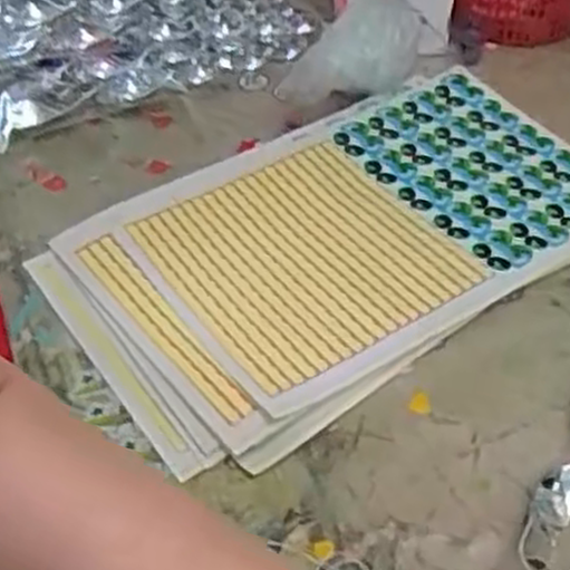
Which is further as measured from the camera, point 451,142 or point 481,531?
point 451,142

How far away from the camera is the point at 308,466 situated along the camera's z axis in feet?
1.612

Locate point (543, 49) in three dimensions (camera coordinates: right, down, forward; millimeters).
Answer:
(233, -210, 800)

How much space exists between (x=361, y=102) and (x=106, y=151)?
0.206 meters

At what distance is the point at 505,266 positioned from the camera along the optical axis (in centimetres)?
57.8

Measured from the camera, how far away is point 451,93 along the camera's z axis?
2.379 feet

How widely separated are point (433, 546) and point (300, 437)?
0.322 ft

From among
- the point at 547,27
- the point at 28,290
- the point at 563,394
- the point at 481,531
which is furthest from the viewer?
the point at 547,27

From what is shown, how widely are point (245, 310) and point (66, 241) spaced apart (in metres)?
0.145

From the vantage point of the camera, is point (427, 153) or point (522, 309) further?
point (427, 153)

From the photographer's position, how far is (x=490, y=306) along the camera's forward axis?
0.568 m

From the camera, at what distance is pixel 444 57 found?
78.5cm

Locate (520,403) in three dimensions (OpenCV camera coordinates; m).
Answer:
(0.141, 0.071, 0.518)

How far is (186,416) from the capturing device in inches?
20.10

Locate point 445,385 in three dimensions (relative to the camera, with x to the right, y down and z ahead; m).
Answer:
(0.098, 0.061, 0.528)

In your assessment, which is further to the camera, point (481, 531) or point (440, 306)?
point (440, 306)

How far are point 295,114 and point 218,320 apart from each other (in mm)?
229

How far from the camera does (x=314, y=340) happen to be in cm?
54.5

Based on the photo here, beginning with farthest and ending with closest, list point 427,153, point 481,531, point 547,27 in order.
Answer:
point 547,27, point 427,153, point 481,531

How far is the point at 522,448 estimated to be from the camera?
49.3cm

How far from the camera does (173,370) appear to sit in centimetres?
53.5

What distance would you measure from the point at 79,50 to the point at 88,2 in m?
0.047

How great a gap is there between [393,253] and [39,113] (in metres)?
0.317
